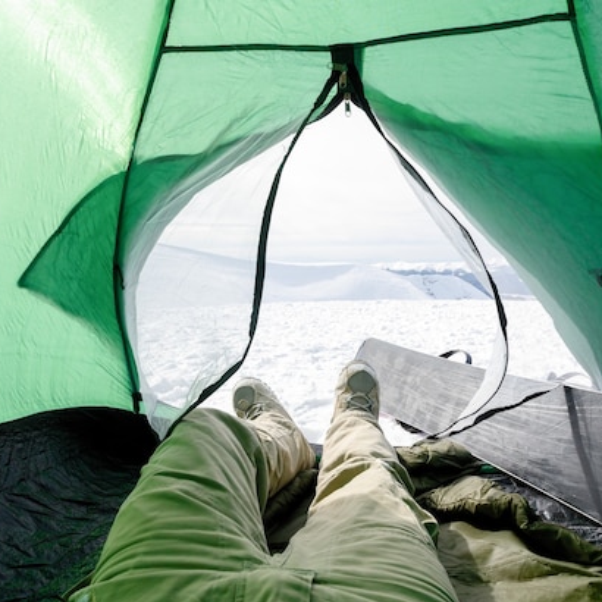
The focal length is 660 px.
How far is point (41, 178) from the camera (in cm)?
122.4
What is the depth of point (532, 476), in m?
1.26
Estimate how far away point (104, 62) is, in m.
1.20
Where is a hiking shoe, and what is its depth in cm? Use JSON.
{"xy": [254, 398], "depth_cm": 145.5}
